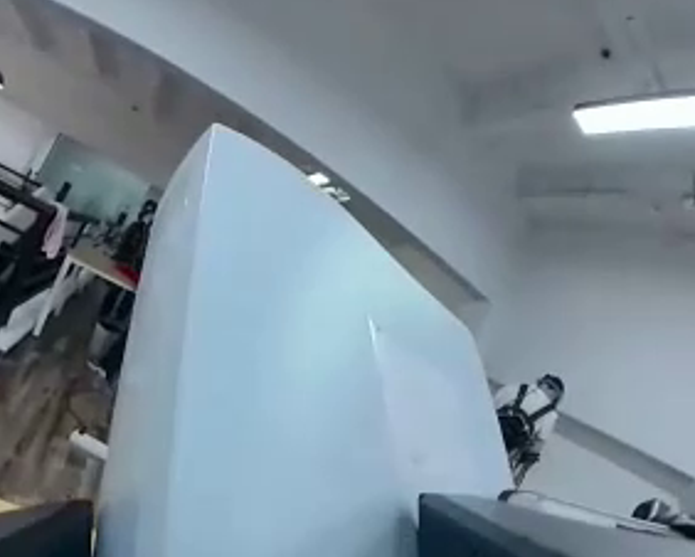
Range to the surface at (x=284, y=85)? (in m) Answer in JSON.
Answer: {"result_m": 2.434}
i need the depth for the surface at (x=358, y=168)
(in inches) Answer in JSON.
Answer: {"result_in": 109.7}
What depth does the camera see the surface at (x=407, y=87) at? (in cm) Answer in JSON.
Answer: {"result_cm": 292.1}
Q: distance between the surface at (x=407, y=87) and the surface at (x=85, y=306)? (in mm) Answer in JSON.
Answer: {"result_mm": 4016}
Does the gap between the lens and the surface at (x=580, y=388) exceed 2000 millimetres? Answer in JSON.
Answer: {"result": true}
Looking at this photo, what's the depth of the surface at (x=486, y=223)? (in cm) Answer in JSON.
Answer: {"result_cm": 351.3}
